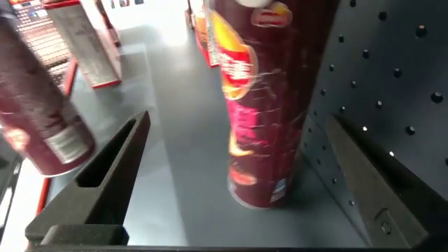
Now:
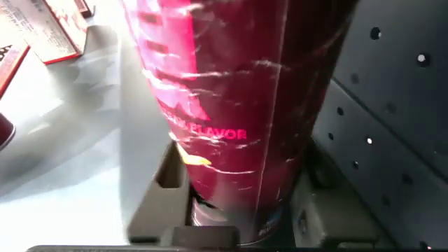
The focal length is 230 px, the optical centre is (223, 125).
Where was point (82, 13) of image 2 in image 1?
[115, 44]
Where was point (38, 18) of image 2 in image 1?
[95, 57]
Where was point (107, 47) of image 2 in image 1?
[139, 75]
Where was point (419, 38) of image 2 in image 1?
[339, 101]
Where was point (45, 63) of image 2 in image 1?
[93, 87]
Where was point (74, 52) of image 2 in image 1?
[116, 79]
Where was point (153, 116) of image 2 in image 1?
[186, 131]
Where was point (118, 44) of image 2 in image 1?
[148, 72]
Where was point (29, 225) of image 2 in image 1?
hidden
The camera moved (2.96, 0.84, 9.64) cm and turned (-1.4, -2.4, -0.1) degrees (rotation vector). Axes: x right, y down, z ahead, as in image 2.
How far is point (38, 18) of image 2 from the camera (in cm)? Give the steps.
Same point in image 1: (95, 57)
Lens distortion: small
Corrected for the turn = (95, 57) rotated by (1.4, 2.4, 0.1) degrees = (107, 52)
Disparity in x = 107 - 38 = 69 px
Pixels from centre = 107 - 223 = -116 px
Depth = (focal length * move right - pixels from centre * move ahead) / disparity = (230 * 2.96 - (-116) * 9.64) / 69 = (680.8 - (-1118.24)) / 69 = 1799.04 / 69 = 26.1 cm
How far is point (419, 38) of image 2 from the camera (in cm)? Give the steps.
Same point in image 1: (339, 101)
Lens distortion: small
Corrected for the turn = (339, 101) rotated by (1.4, 2.4, 0.1) degrees = (352, 95)
Disparity in x = 352 - 419 = -67 px
Pixels from centre = 352 - 223 = 129 px
Depth = (focal length * move right - pixels from centre * move ahead) / disparity = (230 * 2.96 - 129 * 9.64) / (-67) = (680.8 - 1243.56) / (-67) = -562.76 / (-67) = 8.4 cm
